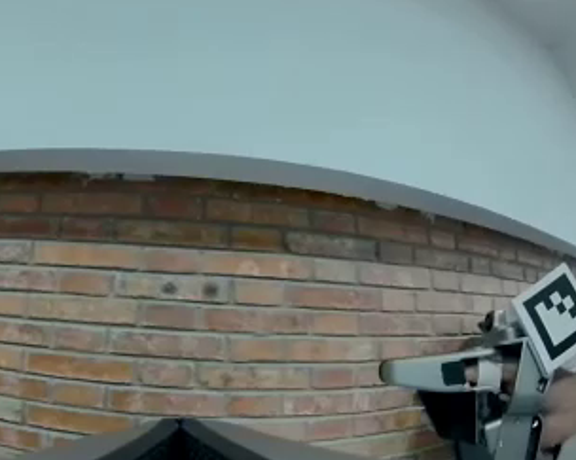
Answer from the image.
How distant is the point at [357, 173] from the point at [412, 423], in inches? No need to be exact. Just the number.
24
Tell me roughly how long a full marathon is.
About 42.2 kilometres
The brick wall located at [143, 309] vs the point at [357, 173]: is the first one nearer the camera?
Yes.
How far would I have to move to get from the point at [25, 300] to the point at [296, 154] in a straight line, in inches? No need to be exact. Just the number.
24
For the log: distance between the point at [76, 197] and the brick wall located at [143, 309], in inches? No need to be exact. Just the number.
11
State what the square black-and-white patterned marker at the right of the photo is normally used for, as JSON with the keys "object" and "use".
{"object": "fiducial marker", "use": "letting a camera track position and orientation"}
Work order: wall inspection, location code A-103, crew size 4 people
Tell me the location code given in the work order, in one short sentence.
The location code is A-103.
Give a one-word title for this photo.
Bricks
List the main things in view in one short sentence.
The photo shows a brick wall, a pale smooth surface above it, and part of a gripper with a black-and-white square marker.
